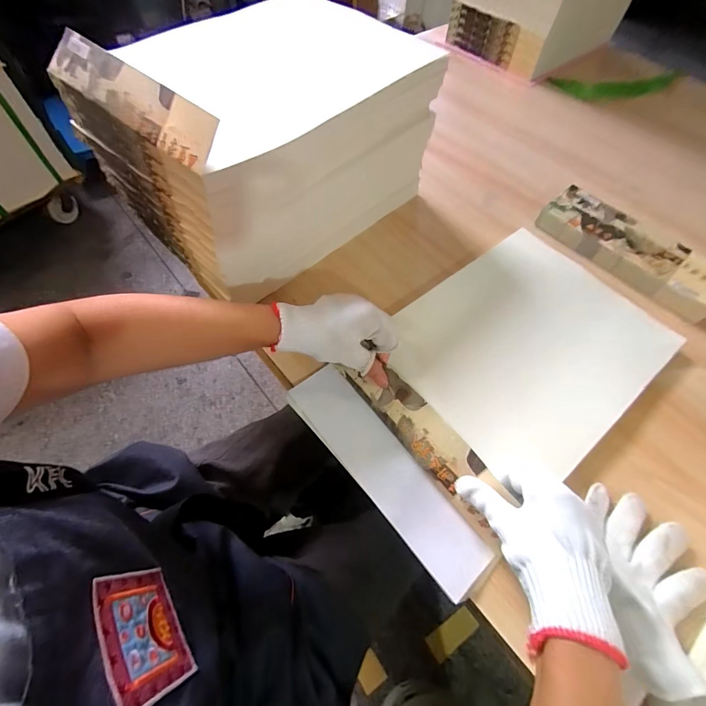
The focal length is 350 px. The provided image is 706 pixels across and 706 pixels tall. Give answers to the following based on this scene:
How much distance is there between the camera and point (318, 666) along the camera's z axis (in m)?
0.386

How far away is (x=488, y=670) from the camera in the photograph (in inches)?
35.86

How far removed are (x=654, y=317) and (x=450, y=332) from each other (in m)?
0.281

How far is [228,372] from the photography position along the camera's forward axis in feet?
4.378

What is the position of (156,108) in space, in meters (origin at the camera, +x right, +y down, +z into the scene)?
(-0.170, -0.212, 0.303)

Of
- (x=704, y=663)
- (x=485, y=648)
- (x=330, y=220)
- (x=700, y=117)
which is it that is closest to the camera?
(x=704, y=663)

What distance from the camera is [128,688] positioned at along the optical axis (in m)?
0.209

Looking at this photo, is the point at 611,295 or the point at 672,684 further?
the point at 611,295

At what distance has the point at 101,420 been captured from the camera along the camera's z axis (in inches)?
47.97

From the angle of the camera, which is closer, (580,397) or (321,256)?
(580,397)

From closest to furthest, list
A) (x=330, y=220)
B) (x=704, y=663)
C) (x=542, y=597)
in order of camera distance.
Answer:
(x=542, y=597) → (x=704, y=663) → (x=330, y=220)

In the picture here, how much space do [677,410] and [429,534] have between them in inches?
13.59

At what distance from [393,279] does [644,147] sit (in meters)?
0.663

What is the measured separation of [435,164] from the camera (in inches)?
25.00

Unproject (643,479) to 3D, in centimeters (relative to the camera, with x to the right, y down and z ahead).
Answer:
(31.7, 13.8, 38.2)

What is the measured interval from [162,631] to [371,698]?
94.5 centimetres

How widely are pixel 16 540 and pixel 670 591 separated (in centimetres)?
50.9

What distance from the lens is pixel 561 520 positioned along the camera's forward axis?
0.879 feet

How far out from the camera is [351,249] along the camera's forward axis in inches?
20.96

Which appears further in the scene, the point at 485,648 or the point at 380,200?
the point at 485,648

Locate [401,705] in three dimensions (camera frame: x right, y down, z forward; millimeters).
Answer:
(107, 772, 766)

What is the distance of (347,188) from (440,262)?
0.571 ft

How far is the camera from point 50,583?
7.83 inches
